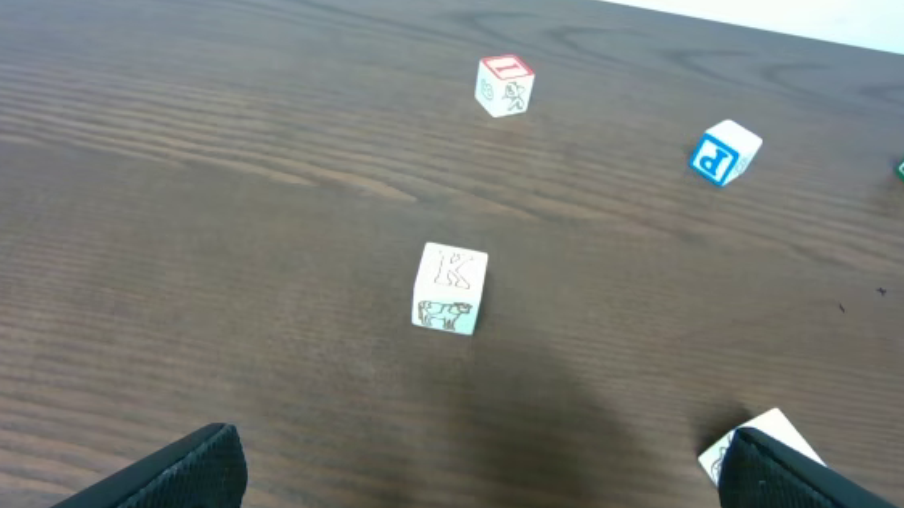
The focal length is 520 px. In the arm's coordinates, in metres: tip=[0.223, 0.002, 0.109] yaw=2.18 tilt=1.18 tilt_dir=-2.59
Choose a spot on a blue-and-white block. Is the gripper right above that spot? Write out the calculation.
Blue-and-white block: at (723, 153)
Where the gripper would land: below the picture
Gap right in the picture ≈ 0.179 m
Gap up in the picture ≈ 0.249 m
Picture right, in the arm's axes = (cos(yaw), sin(yaw)) = (cos(2.18), sin(2.18)) = (-0.572, 0.820)
Picture up, in the arm's axes = (-sin(yaw), cos(yaw)) = (-0.820, -0.572)
Move = gap right × picture right + gap up × picture up = 0.179 × (-0.572, 0.820) + 0.249 × (-0.820, -0.572) = (-0.307, 0.004) m
Target = tip + move = (0.223, 0.002) + (-0.307, 0.004) = (-0.084, 0.006) m
Length of the move = √((-0.307)² + 0.004²) = 0.307 m
Lined up (within 0.02 m)? 0.307 ≥ 0.02, so no
